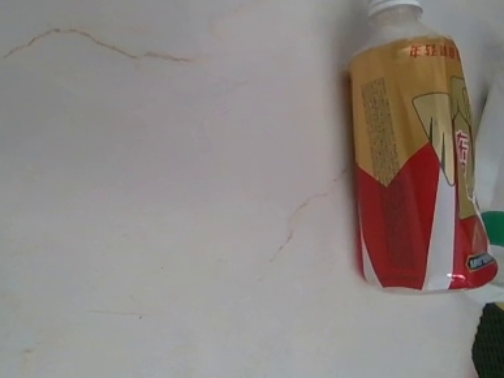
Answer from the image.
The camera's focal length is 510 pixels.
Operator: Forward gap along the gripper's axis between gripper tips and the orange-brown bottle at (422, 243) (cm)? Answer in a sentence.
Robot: The approach depth from the fingertips to the orange-brown bottle is about 14.7 cm.
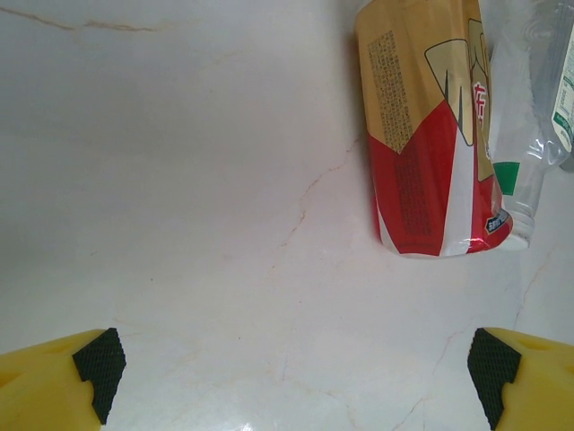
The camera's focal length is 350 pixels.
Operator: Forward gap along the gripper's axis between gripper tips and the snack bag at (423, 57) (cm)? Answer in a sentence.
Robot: The approach depth from the fingertips to the snack bag is about 11.7 cm.
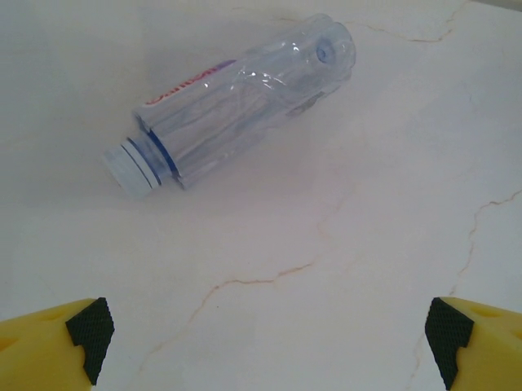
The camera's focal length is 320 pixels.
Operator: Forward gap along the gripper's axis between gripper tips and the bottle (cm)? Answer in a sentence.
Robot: The approach depth from the fingertips to the bottle is about 12.0 cm.
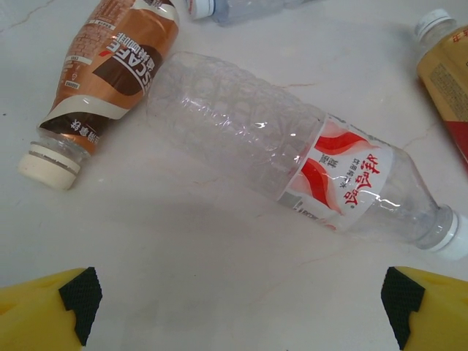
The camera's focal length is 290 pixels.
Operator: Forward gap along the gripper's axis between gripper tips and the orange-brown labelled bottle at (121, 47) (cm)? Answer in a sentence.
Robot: The approach depth from the fingertips to the orange-brown labelled bottle at (121, 47) is about 14.4 cm.
